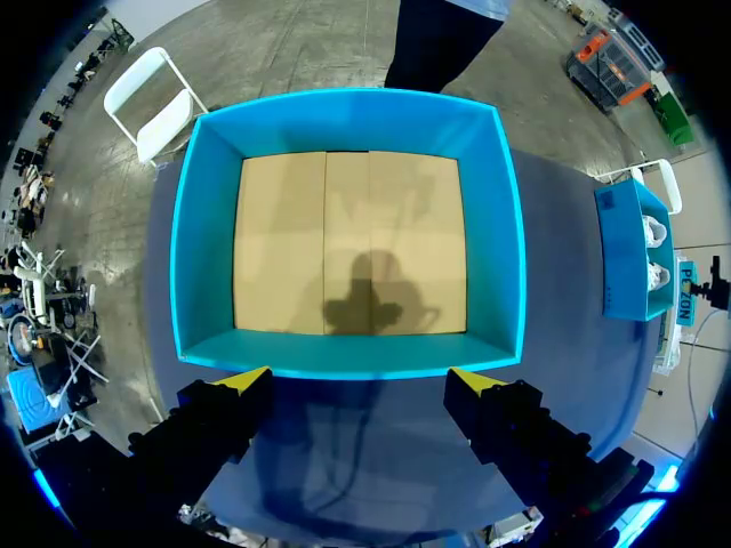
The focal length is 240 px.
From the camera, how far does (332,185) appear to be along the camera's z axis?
13.27 inches

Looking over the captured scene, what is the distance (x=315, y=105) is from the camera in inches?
8.86

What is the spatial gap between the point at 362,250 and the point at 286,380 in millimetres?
231

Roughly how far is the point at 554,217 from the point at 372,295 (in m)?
0.387

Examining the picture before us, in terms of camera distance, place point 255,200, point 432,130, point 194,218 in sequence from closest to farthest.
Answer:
point 194,218 < point 432,130 < point 255,200

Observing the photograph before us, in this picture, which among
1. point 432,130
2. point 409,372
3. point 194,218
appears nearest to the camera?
point 409,372

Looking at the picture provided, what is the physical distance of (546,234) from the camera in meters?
0.348

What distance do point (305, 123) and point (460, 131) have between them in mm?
208

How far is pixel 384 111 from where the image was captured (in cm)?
23.9

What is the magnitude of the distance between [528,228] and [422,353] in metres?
0.300

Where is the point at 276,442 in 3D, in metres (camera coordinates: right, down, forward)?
(-0.153, 0.290, 0.340)

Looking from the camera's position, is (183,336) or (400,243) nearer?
(183,336)

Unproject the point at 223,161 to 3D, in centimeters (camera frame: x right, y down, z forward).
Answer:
(-20.1, -17.1, 27.5)

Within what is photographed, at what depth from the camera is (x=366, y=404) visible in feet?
1.124

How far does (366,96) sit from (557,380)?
1.956 feet

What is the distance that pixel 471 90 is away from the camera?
1.140m

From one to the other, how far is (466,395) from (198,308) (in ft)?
0.955

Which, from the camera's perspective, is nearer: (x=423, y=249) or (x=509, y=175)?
(x=509, y=175)

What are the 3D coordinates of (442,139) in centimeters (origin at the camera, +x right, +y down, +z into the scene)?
(11.5, -20.1, 29.1)

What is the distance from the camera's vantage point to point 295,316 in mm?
338

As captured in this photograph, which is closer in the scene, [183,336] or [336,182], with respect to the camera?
[183,336]

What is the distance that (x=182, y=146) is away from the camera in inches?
38.44

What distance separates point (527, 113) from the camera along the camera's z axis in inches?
44.96
